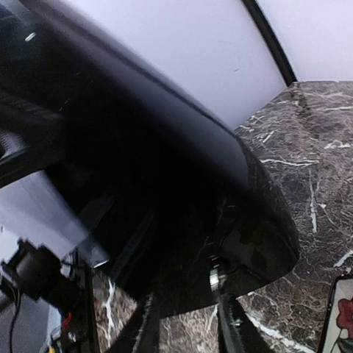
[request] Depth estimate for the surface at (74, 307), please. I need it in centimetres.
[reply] approximately 38.3 cm
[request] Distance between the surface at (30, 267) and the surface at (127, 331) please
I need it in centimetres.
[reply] approximately 34.3 cm
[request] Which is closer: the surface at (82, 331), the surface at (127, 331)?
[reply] the surface at (127, 331)
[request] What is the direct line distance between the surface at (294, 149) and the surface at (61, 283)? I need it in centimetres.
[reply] approximately 47.1 cm
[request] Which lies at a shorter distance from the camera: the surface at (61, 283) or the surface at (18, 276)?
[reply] the surface at (18, 276)
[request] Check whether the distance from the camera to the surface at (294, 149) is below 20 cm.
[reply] no
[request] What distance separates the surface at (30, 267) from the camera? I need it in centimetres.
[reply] approximately 32.9 cm
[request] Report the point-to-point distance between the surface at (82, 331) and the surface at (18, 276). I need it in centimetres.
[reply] approximately 13.0 cm
